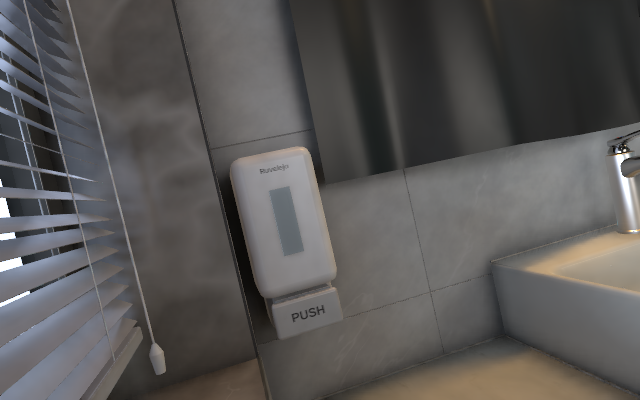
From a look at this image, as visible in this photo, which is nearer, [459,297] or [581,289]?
[581,289]

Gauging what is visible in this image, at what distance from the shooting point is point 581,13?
28.72 inches

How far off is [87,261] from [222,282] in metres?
0.17

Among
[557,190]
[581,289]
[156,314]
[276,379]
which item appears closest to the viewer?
[156,314]

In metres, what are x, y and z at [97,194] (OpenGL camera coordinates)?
(-0.252, 0.006, -0.481)

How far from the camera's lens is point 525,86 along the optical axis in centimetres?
67.0

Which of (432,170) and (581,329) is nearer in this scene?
(581,329)

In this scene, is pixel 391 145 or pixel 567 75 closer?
pixel 391 145

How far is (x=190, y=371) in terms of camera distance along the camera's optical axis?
1.643 ft

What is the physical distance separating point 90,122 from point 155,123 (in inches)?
2.73

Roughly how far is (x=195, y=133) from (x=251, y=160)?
7.8 cm

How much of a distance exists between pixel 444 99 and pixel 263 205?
322 millimetres

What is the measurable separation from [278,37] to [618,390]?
2.148 ft

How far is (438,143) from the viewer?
2.127 feet

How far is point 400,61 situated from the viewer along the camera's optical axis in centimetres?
65.1

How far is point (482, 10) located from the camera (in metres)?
0.65

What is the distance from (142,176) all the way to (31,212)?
0.373ft

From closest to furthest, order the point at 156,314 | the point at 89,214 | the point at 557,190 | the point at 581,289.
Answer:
1. the point at 89,214
2. the point at 156,314
3. the point at 581,289
4. the point at 557,190

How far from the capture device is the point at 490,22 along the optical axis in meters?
0.65

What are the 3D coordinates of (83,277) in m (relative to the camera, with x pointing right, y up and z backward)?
(-0.209, -0.069, -0.375)

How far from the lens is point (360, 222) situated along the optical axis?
67.6cm

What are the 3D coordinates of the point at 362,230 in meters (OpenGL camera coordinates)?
(0.068, -0.049, -0.676)

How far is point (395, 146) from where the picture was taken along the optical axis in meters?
0.65
